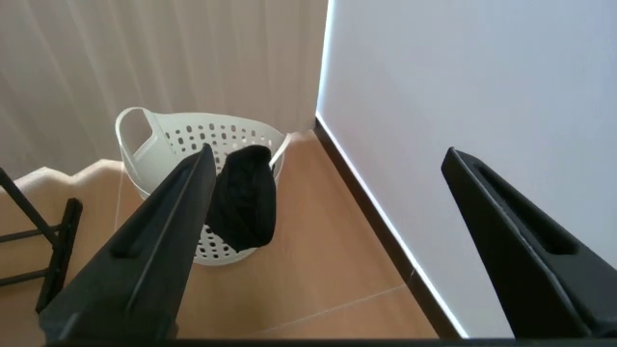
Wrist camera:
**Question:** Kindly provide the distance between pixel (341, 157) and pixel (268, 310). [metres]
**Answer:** 0.655 m.

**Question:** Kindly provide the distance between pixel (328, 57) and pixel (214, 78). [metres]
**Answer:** 0.448 m.

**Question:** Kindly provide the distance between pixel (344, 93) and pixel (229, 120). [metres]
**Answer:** 0.440 m.

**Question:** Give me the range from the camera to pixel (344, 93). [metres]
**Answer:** 1.168 m.

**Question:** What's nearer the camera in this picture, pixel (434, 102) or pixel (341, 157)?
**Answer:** Pixel (434, 102).

